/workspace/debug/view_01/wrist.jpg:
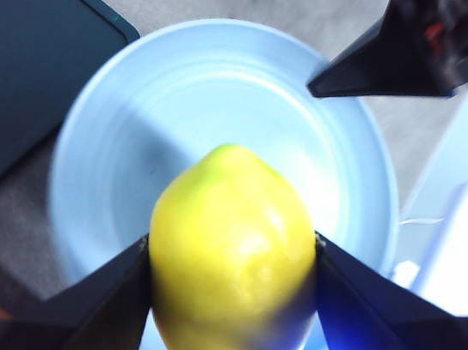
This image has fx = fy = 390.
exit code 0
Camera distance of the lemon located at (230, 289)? The lemon located at (230, 289) appears at a camera distance of 10.2 centimeters.
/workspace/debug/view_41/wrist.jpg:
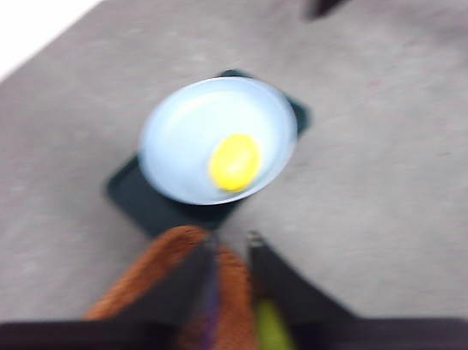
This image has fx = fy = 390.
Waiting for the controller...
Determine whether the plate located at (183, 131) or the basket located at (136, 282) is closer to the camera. When the plate located at (183, 131) and the basket located at (136, 282) are compared by distance to the camera, the closer is the basket.
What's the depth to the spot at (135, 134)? The distance between the lens and the spot at (135, 134) is 57.2 centimeters.
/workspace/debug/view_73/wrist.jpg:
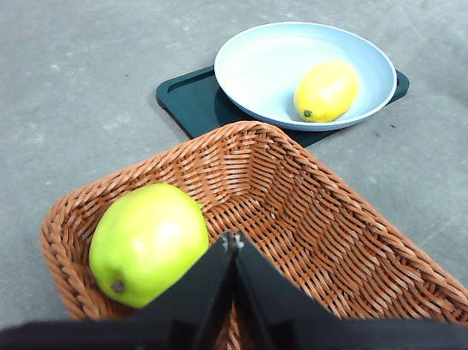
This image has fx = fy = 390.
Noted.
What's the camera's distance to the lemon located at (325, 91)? The lemon located at (325, 91) sits 38.6 centimeters from the camera.
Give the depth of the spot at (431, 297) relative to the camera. The spot at (431, 297) sits 24.0 centimeters from the camera.
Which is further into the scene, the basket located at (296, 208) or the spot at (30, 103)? Comparing the basket located at (296, 208) with the spot at (30, 103), the object at greater depth is the spot at (30, 103).
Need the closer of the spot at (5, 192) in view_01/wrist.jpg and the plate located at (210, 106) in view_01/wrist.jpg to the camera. Between the plate located at (210, 106) in view_01/wrist.jpg and the spot at (5, 192) in view_01/wrist.jpg, the nearer to the camera turns out to be the plate located at (210, 106) in view_01/wrist.jpg.
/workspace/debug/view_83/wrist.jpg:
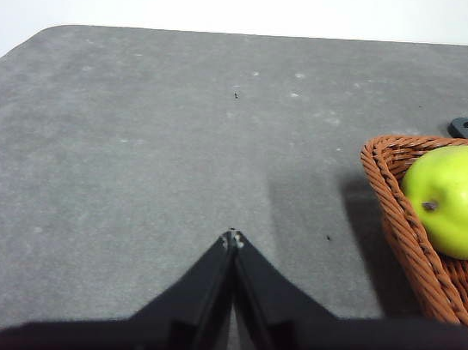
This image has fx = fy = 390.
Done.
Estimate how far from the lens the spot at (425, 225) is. The spot at (425, 225) is at a depth of 24.0 centimeters.
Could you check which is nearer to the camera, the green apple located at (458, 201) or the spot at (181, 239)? Measured from the camera, the closer of the green apple located at (458, 201) and the spot at (181, 239) is the green apple located at (458, 201).
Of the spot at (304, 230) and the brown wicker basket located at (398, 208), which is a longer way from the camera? In terms of distance to the camera, between the spot at (304, 230) and the brown wicker basket located at (398, 208) the larger belongs to the spot at (304, 230).
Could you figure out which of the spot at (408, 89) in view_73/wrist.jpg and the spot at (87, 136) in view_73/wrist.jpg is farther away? For the spot at (408, 89) in view_73/wrist.jpg versus the spot at (87, 136) in view_73/wrist.jpg, the deeper object is the spot at (408, 89) in view_73/wrist.jpg.
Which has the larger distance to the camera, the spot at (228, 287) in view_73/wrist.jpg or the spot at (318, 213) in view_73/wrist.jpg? Of the spot at (228, 287) in view_73/wrist.jpg and the spot at (318, 213) in view_73/wrist.jpg, the one sitting further away is the spot at (318, 213) in view_73/wrist.jpg.
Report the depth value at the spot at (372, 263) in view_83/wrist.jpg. The spot at (372, 263) in view_83/wrist.jpg is at a depth of 27.9 centimeters.
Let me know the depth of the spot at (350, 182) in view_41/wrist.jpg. The image puts the spot at (350, 182) in view_41/wrist.jpg at a depth of 47.1 centimeters.
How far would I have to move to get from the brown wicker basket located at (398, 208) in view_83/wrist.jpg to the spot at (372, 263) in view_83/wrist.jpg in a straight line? The Euclidean distance from the brown wicker basket located at (398, 208) in view_83/wrist.jpg to the spot at (372, 263) in view_83/wrist.jpg measures 6.3 centimeters.
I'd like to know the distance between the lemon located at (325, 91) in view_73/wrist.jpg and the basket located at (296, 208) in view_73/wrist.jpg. The direct distance between the lemon located at (325, 91) in view_73/wrist.jpg and the basket located at (296, 208) in view_73/wrist.jpg works out to 13.9 centimeters.
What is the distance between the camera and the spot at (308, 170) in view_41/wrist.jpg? Along the camera's viewing axis, the spot at (308, 170) in view_41/wrist.jpg is 48.8 centimeters out.
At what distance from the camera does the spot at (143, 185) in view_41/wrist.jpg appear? Relative to the camera, the spot at (143, 185) in view_41/wrist.jpg sits at a depth of 52.1 centimeters.
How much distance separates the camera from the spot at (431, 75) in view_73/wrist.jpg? The camera is separated from the spot at (431, 75) in view_73/wrist.jpg by 48.8 centimeters.
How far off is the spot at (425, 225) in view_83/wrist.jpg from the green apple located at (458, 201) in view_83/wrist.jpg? The 3D distance between the green apple located at (458, 201) in view_83/wrist.jpg and the spot at (425, 225) in view_83/wrist.jpg comes to 2.4 centimeters.
